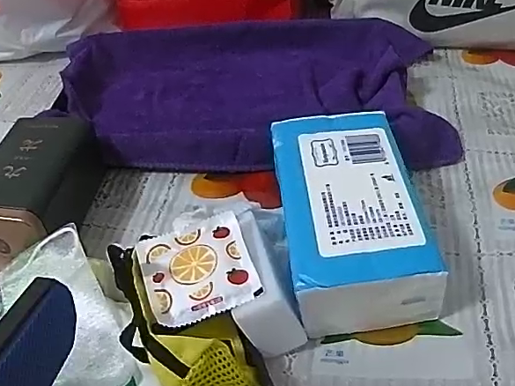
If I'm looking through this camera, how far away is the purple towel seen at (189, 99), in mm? 543
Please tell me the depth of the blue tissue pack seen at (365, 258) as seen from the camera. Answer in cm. 30.5
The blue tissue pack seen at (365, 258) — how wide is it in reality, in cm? 8.6
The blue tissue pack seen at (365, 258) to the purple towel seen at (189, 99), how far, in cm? 30.1
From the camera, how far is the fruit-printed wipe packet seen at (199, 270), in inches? 11.9
